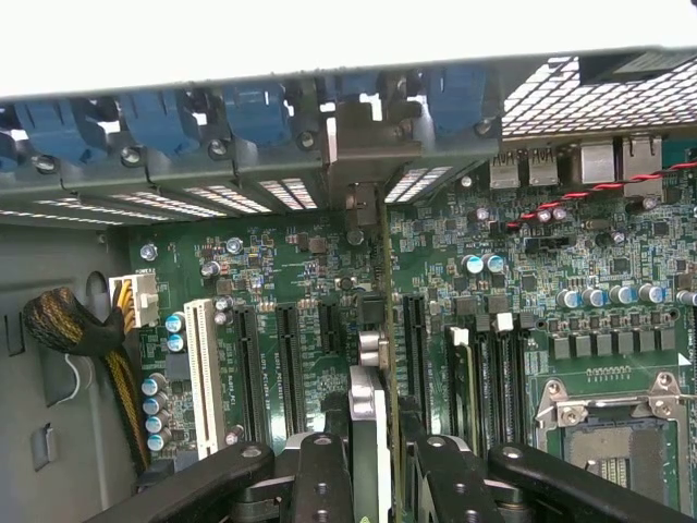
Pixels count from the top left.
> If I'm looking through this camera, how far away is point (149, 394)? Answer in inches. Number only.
8.1
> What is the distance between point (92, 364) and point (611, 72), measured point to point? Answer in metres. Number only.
0.197
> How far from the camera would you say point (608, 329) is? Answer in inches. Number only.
8.3
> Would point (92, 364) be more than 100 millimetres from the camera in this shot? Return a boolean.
true
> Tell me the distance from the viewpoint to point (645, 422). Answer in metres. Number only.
0.212
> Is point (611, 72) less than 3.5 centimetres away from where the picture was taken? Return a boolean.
false
